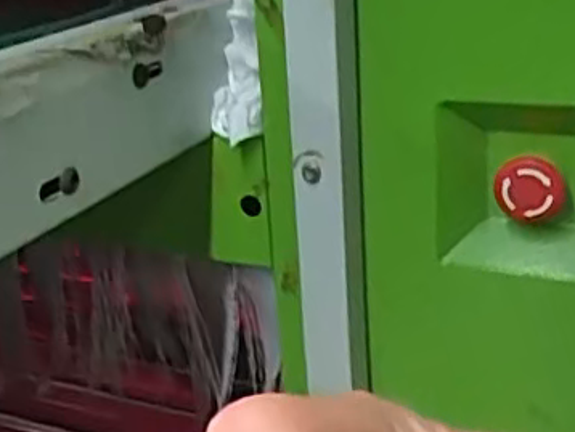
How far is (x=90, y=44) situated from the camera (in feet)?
1.477

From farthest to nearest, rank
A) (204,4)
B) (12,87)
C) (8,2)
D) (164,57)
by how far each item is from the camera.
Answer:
1. (8,2)
2. (204,4)
3. (164,57)
4. (12,87)

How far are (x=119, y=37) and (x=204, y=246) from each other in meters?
0.171

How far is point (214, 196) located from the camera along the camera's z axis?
1.874 ft

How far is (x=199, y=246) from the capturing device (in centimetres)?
58.8

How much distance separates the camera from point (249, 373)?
666mm

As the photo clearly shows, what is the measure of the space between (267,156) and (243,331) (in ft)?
0.499

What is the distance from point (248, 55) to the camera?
0.555 m

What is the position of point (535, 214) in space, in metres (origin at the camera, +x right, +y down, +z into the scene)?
(0.139, -0.001, 0.513)

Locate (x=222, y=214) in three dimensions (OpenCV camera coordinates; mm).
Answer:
(-41, -1, 578)

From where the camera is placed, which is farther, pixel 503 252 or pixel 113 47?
pixel 503 252

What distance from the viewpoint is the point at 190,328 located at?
668 mm

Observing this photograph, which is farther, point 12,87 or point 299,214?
point 299,214

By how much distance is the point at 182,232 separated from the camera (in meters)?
0.566

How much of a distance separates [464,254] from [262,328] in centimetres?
17.8

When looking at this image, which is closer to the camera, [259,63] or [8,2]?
[259,63]

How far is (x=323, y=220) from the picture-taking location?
0.545 metres

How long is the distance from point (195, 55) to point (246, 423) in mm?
402

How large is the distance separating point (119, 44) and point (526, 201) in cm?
23.8

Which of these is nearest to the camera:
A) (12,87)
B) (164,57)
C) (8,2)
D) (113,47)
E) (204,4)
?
(12,87)

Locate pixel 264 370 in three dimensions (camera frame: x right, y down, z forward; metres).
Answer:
(-0.017, 0.113, 0.670)

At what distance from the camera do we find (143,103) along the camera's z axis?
0.500 m

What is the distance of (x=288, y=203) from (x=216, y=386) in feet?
0.555
